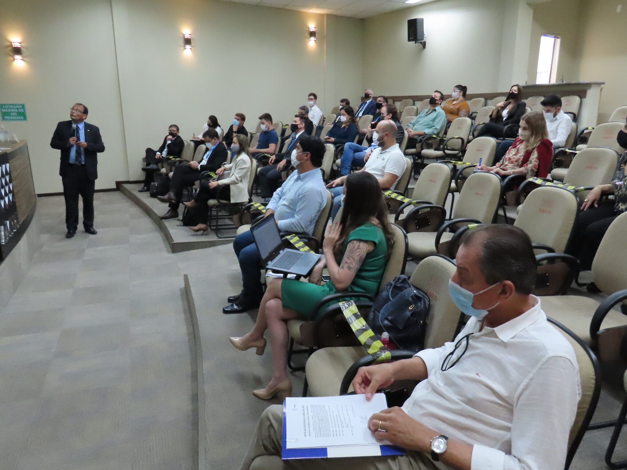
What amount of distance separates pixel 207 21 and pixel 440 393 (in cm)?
916

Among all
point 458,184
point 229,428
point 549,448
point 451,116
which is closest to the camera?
point 549,448

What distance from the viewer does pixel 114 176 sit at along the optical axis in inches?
338

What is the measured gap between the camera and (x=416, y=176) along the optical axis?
6.81 m

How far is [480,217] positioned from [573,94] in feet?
13.1

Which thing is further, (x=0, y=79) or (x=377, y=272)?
(x=0, y=79)

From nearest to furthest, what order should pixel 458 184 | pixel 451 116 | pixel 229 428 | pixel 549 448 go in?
pixel 549 448
pixel 229 428
pixel 458 184
pixel 451 116

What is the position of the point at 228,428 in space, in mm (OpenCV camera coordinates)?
(-366, 843, 1990)

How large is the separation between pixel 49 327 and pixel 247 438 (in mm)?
2002

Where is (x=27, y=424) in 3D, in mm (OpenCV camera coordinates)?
(-1354, 901, 2205)

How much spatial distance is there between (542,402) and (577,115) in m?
5.94

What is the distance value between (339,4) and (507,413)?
9.38 metres

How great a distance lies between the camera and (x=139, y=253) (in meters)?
4.76

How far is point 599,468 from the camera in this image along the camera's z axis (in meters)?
1.59

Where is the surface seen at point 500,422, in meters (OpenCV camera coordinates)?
(0.42, 0.43, 1.02)

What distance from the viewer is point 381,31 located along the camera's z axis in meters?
9.98

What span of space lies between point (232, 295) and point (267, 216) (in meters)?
0.85

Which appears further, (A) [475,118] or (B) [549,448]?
(A) [475,118]

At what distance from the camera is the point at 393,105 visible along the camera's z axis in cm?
729

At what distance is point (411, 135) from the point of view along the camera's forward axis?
654 centimetres

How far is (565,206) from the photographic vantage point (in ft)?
7.87

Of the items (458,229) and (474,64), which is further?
(474,64)

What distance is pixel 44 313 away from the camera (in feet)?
11.3
